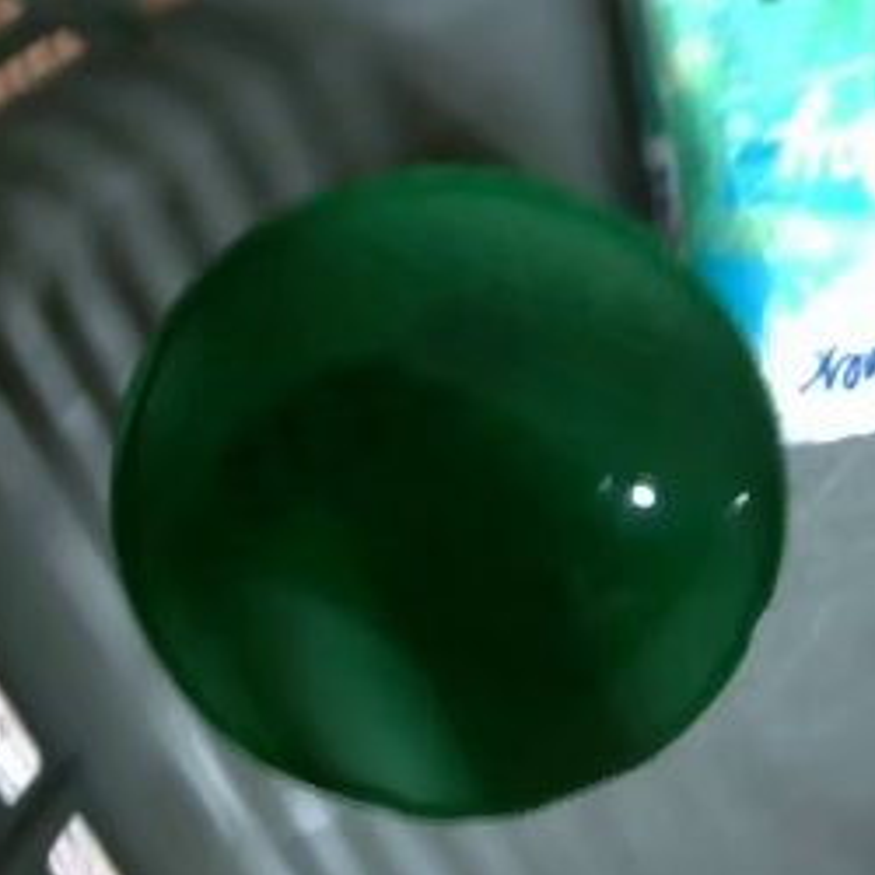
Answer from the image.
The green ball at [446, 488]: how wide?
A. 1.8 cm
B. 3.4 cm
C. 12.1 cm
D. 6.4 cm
D
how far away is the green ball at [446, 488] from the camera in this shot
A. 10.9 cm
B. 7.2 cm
A
